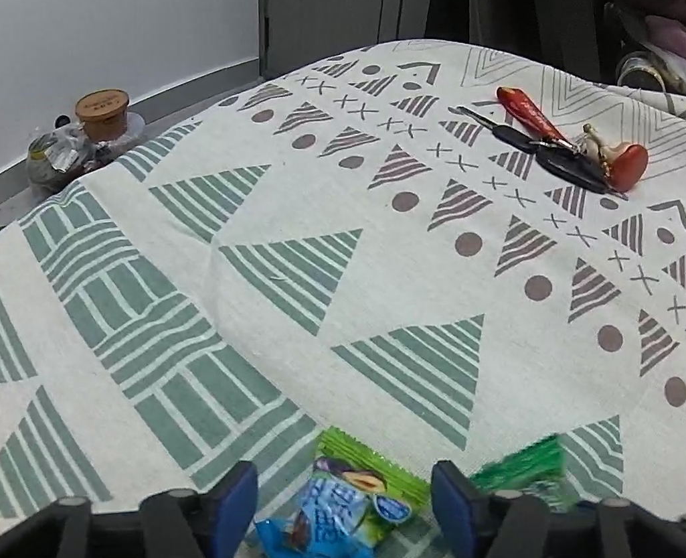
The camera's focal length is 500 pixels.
[request] is the blue sweet wrapper seen at x=320, y=536 further away than 6 centimetres from cam
Write 1 for yes and 0 for no.
[reply] 1
[request] Could you estimate how far the lighter green packet seen at x=367, y=465 is from the camera? [cm]
[reply] 16.5
[request] What's the range from the camera to point x=127, y=418? [cm]
[reply] 19.2
[request] How do point x=174, y=19 and point x=302, y=264 compare, which is closer to the camera?
[reply] point x=302, y=264
